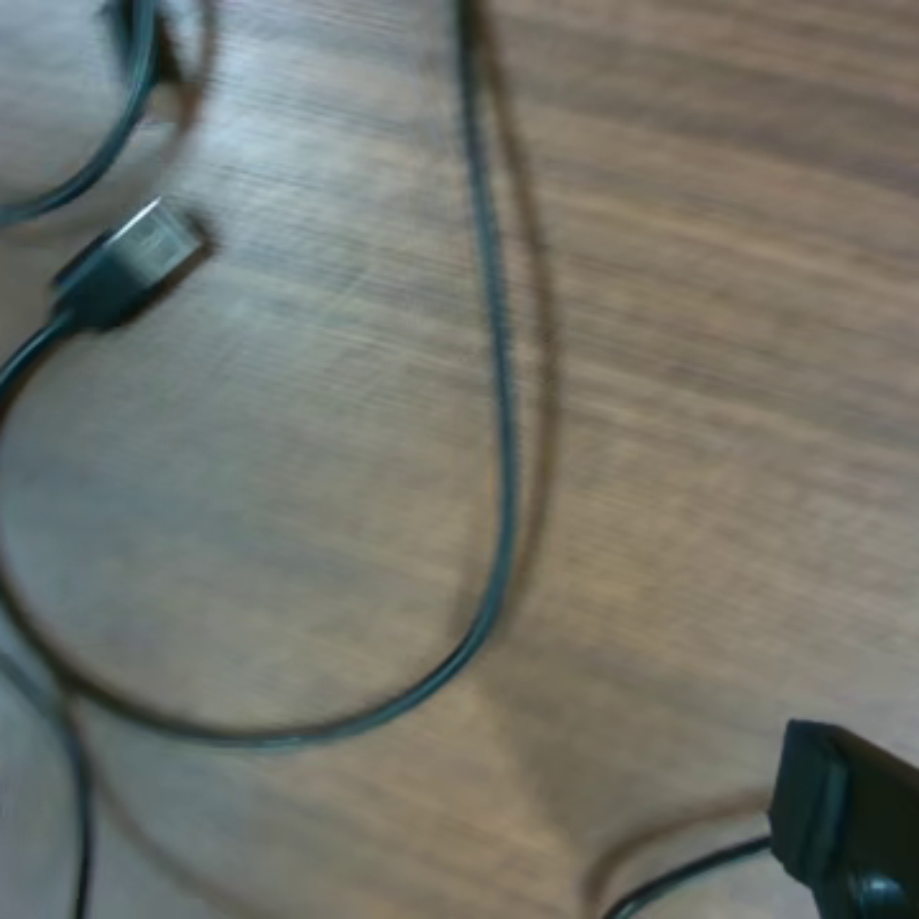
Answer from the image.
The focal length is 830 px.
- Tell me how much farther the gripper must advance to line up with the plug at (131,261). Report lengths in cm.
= 9.5
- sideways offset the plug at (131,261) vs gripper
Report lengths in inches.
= left 2.1
